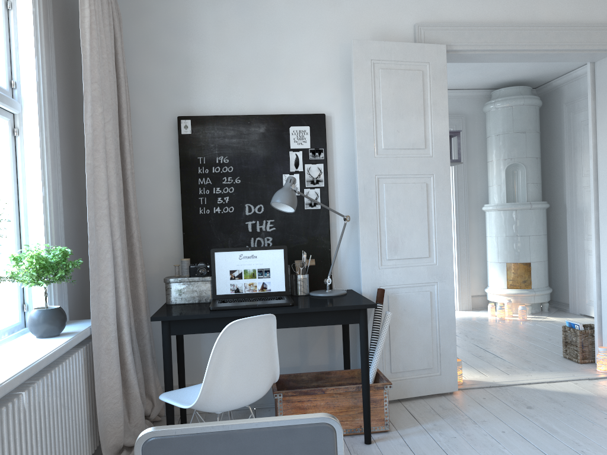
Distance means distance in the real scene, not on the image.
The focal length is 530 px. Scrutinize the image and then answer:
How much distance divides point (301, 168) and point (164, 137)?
0.90m

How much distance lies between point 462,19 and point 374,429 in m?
2.73

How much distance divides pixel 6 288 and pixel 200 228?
126 cm

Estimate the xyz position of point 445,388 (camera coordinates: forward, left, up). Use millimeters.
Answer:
(3526, -952, -1015)

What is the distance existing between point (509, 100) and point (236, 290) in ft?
15.3

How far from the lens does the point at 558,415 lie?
10.2ft

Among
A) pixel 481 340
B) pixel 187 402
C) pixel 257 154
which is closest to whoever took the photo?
pixel 187 402

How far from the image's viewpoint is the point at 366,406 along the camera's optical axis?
2.81 meters

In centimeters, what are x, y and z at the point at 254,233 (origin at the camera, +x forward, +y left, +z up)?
(339, 32, 3)

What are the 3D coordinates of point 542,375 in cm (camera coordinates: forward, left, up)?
(384, -175, -101)

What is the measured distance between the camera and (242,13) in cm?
342

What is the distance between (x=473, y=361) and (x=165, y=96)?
3160 mm

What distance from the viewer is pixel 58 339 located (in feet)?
7.20

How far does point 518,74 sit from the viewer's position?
6063mm

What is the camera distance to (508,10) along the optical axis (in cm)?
362

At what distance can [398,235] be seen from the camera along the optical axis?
342 cm

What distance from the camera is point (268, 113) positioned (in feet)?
11.3

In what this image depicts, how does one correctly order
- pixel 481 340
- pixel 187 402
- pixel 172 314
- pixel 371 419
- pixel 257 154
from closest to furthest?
pixel 187 402 → pixel 172 314 → pixel 371 419 → pixel 257 154 → pixel 481 340

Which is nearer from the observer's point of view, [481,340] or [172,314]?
[172,314]

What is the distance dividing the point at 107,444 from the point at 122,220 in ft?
3.78

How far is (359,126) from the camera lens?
334cm

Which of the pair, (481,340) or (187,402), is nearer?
(187,402)

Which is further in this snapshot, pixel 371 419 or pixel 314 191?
pixel 314 191
